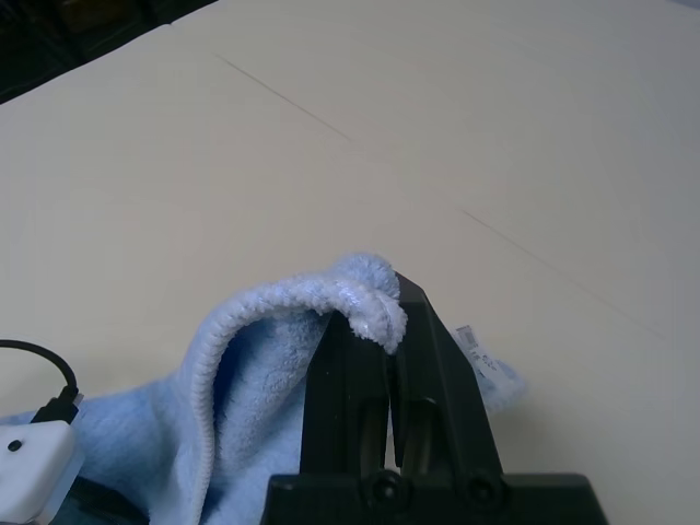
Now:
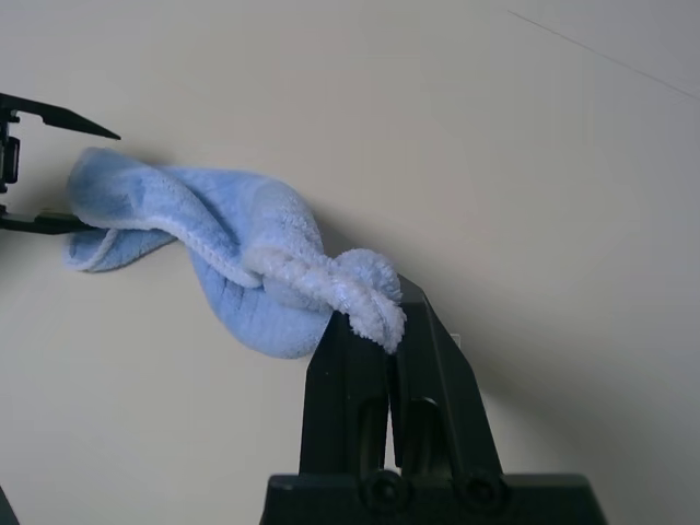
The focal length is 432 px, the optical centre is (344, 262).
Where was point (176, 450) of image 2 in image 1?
out of view
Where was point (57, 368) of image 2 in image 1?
out of view
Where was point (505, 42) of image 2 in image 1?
[454, 244]
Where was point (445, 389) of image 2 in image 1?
on the gripper
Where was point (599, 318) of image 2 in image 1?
out of view
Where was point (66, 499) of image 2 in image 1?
out of view
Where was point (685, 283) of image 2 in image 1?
[627, 489]
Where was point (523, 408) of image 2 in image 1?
out of view
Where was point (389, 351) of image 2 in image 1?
on the gripper
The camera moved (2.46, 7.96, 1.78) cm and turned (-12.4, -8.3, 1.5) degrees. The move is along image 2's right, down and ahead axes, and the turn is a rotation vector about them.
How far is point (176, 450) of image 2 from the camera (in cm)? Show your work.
Match in image 1: out of view, so can't triangulate
Depth: about 26.5 cm
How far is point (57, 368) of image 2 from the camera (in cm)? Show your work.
Match in image 1: out of view, so can't triangulate
Depth: about 28.9 cm
